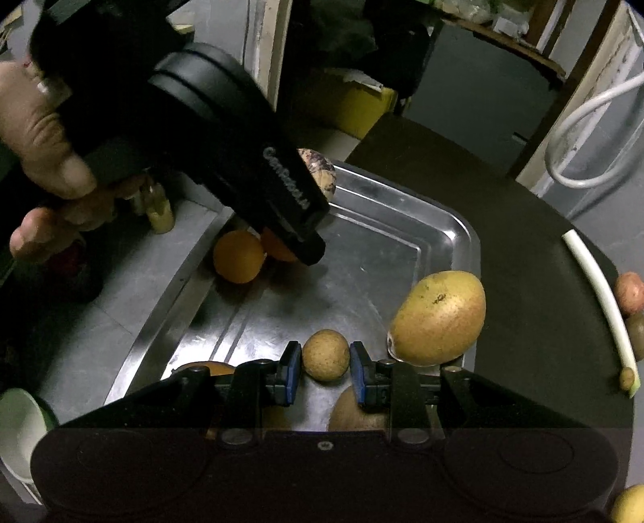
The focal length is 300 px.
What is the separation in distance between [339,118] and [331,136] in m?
0.122

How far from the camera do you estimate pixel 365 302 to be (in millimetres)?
217

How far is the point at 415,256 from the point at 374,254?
3.8 cm

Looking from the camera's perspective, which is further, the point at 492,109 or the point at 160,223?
the point at 160,223

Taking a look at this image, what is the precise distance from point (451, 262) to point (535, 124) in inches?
36.83

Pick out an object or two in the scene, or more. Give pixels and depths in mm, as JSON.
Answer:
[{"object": "small brown fruit", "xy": [325, 354], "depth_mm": 143}]

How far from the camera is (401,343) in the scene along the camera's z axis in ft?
0.580

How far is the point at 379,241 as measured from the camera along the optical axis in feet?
0.816

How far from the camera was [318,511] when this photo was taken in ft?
0.119

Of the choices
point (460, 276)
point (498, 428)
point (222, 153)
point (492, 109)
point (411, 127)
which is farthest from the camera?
point (492, 109)

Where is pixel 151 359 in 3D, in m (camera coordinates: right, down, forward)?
(-0.106, 0.050, 0.157)

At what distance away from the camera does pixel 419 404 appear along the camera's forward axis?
0.071 m

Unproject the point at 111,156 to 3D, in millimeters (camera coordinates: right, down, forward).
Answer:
(-79, -44, 84)

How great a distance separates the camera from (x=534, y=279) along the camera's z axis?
270 mm

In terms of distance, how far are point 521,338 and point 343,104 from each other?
1579 mm

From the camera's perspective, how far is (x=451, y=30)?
0.637 metres

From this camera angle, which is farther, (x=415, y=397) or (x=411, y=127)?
(x=411, y=127)

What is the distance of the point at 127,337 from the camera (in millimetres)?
846
